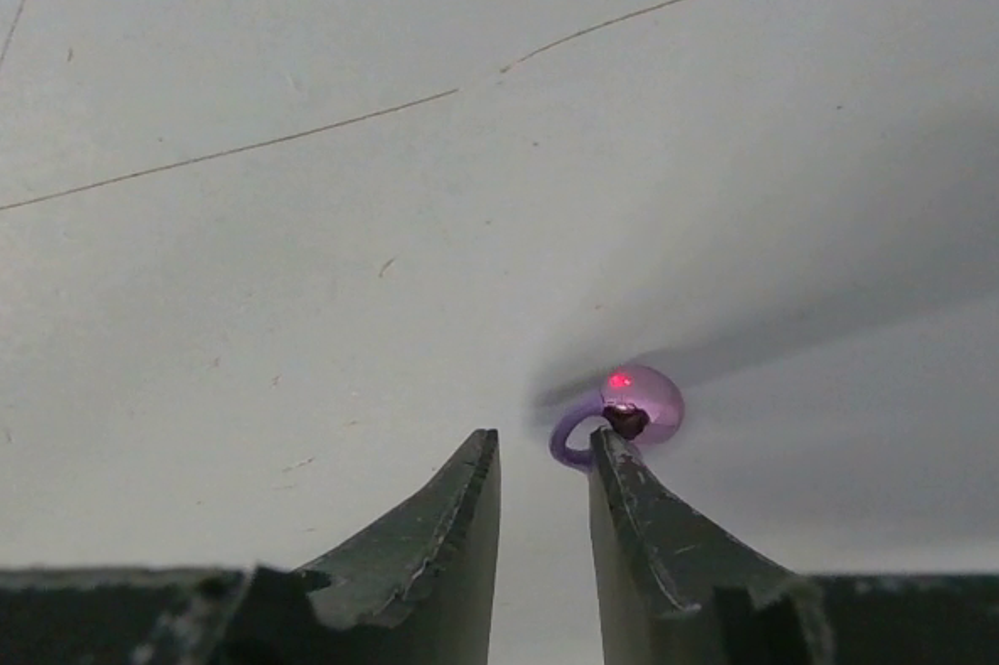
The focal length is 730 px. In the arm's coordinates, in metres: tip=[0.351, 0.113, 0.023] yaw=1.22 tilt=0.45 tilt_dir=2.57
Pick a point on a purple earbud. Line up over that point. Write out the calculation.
Purple earbud: at (637, 399)
Going straight down, the gripper lands at: (538, 417)
Error right in the image ≈ 0.020 m
Error up in the image ≈ 0.005 m
Image right, in the arm's axes = (cos(yaw), sin(yaw)) = (cos(1.22), sin(1.22)) = (0.344, 0.939)
Image up, in the arm's axes = (-sin(yaw), cos(yaw)) = (-0.939, 0.344)
Move = error right * image right + error up * image up = 0.020 * (0.344, 0.939) + 0.005 * (-0.939, 0.344) = (0.002, 0.020) m
New position = tip + move = (0.351, 0.113) + (0.002, 0.020) = (0.353, 0.133) m
Distance to move = sqrt(0.002^2 + 0.020^2) = 0.02010 m
Already lined up (within 0.02 m)? 0.02010 >= 0.02, so no
